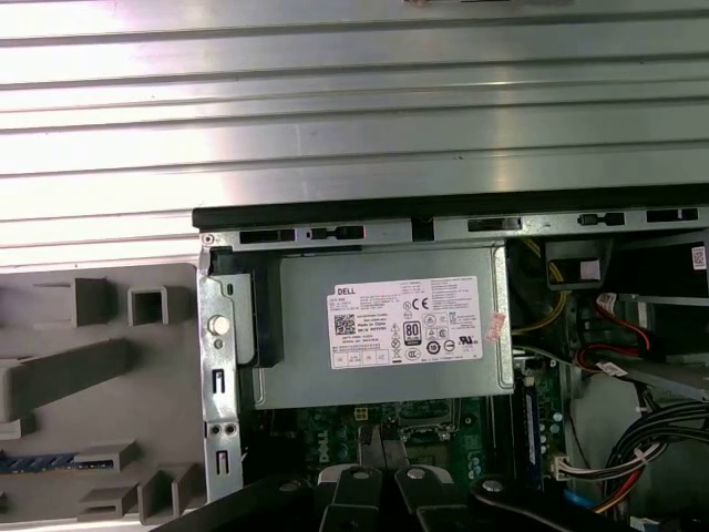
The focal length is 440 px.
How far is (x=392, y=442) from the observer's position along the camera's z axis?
14.9 centimetres

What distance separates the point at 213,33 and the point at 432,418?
384 mm

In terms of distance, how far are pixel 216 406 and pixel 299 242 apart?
0.087 metres

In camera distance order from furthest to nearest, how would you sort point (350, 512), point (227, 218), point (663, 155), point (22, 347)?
point (663, 155)
point (22, 347)
point (227, 218)
point (350, 512)

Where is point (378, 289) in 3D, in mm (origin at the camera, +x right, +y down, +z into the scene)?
(12, 9, 223)

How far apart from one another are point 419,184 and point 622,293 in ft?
0.589

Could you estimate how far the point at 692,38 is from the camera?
0.396m

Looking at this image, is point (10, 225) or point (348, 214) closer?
point (348, 214)

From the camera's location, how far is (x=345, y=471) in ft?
0.374

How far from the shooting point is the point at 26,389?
0.799 feet

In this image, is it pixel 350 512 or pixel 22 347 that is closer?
pixel 350 512

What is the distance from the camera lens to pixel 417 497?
10.0 cm

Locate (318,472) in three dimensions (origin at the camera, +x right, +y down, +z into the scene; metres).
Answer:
(-0.030, 0.164, 0.355)

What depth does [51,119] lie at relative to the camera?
0.382 m

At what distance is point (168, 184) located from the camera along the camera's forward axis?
382 mm

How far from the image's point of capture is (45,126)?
382 mm

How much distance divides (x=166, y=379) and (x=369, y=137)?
0.272m

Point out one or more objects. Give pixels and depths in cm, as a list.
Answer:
- power supply (382, 334): 22.3 cm
- tray (67, 378): 28.8 cm
- slatted metal table (334, 111): 38.8 cm
